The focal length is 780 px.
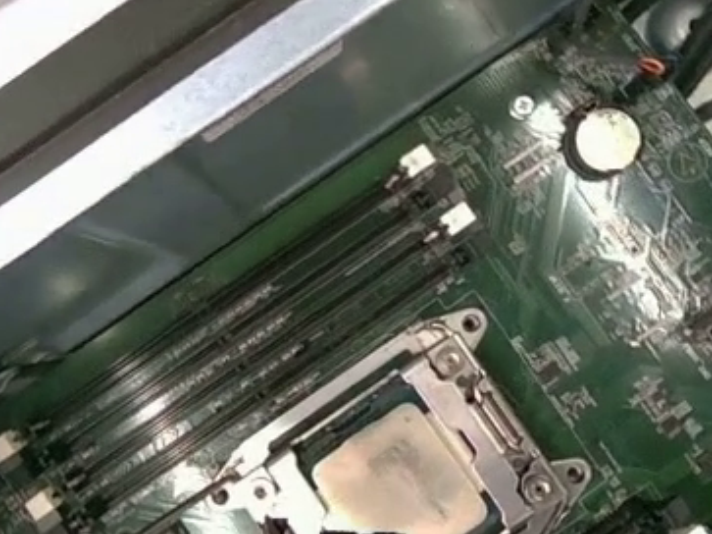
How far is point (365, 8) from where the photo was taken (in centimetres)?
9.6

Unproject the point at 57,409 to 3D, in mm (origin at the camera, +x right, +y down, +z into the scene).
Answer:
(-92, 44, 235)

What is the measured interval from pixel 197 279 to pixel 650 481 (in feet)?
0.500

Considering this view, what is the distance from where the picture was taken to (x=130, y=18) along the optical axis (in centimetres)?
9.4

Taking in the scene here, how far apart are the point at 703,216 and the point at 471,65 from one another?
0.284 feet

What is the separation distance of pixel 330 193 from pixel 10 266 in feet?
0.498

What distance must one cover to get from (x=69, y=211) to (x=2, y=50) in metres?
0.206

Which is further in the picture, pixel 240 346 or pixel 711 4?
pixel 711 4

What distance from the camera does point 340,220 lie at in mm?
240

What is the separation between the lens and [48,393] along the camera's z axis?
0.237 meters

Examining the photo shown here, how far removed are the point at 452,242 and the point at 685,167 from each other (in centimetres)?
7.8

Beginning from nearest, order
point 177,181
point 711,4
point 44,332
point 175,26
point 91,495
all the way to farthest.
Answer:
point 175,26 < point 177,181 < point 44,332 < point 91,495 < point 711,4

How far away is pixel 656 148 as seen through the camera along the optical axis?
24.8cm

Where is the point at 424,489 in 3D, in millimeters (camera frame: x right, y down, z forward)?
(20, 66, 232)

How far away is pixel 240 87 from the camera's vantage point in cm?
9.5

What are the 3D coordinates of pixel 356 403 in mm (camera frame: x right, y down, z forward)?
(0, 41, 237)

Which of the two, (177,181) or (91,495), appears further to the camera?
(91,495)

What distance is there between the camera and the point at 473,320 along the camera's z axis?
0.244 m

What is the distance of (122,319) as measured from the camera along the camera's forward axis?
238mm

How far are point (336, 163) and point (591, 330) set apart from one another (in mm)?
94

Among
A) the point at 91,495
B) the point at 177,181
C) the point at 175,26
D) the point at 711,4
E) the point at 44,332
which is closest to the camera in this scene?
the point at 175,26

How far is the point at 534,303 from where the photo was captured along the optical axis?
0.244 meters

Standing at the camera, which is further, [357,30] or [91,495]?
[91,495]
